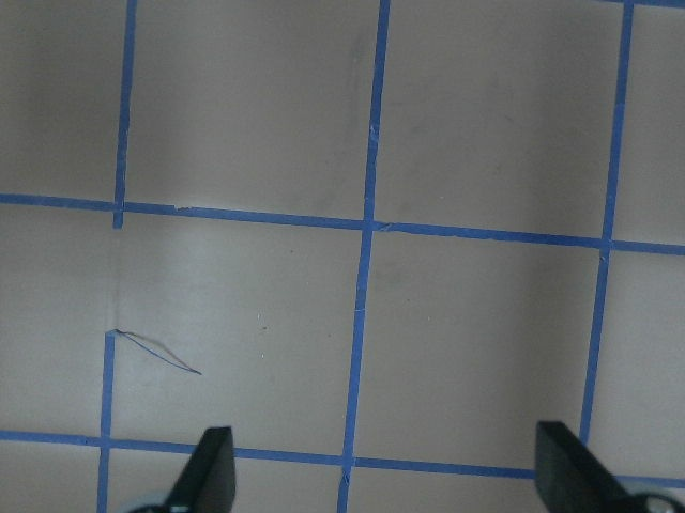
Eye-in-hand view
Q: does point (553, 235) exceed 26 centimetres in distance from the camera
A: yes
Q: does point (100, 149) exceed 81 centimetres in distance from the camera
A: no
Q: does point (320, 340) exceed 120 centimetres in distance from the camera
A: no
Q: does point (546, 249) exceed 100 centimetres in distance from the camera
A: no
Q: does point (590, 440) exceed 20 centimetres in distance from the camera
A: yes
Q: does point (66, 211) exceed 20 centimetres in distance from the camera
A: yes
